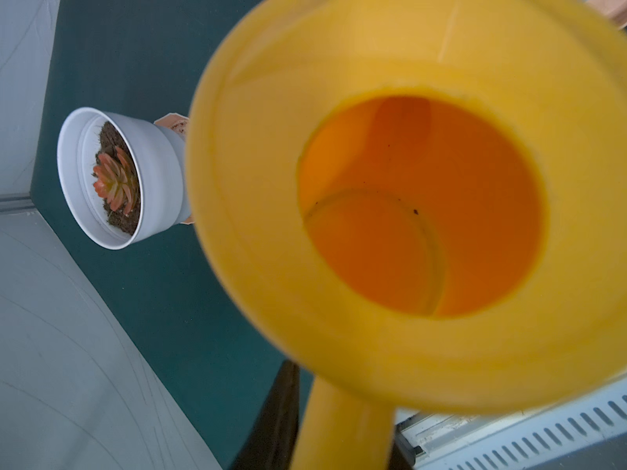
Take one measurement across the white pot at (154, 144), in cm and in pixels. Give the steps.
Actual span ≈ 12.9 cm
Edge pixels: (117, 114), (128, 244)
Span in pixels = √((128 − 117)² + (244 − 114)²) = 130 px
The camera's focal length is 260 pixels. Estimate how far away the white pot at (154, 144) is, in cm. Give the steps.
Distance from the camera = focal length × actual span ÷ span in pixels = 260 × 12.9 ÷ 130 = 25.8 cm
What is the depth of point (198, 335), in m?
0.43
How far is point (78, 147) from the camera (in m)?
0.28
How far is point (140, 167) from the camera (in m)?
0.23
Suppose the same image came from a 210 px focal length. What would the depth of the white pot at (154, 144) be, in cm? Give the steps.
Distance from the camera = focal length × actual span ÷ span in pixels = 210 × 12.9 ÷ 130 = 20.8 cm
